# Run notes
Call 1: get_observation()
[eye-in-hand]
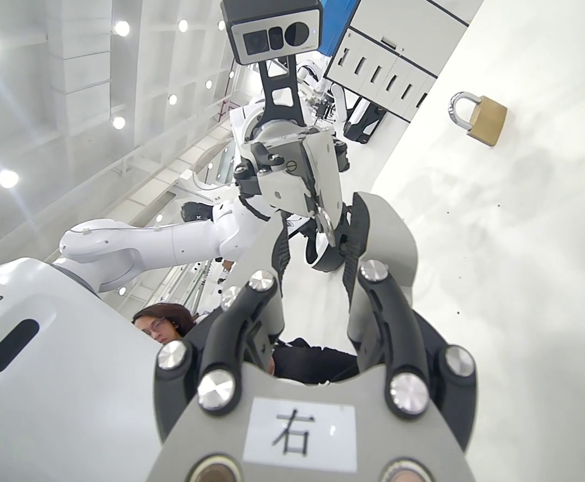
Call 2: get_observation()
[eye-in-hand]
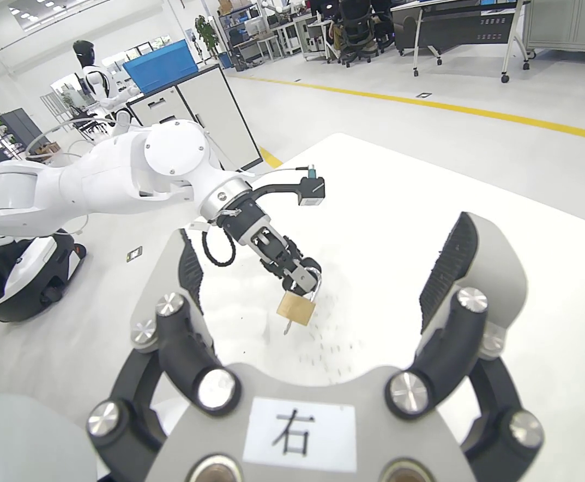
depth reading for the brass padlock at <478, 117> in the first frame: 0.25 metres
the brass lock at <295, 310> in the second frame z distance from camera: 0.36 metres
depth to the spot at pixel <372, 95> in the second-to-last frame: 2.14 metres
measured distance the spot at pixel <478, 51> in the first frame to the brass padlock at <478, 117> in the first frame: 0.19 metres
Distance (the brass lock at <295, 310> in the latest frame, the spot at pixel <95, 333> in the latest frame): 2.09 metres
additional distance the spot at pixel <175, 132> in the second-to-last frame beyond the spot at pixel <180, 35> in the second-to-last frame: 1.46 metres
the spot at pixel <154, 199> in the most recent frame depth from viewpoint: 0.34 metres
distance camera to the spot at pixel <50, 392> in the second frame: 1.62 metres
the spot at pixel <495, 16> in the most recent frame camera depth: 1.95 metres
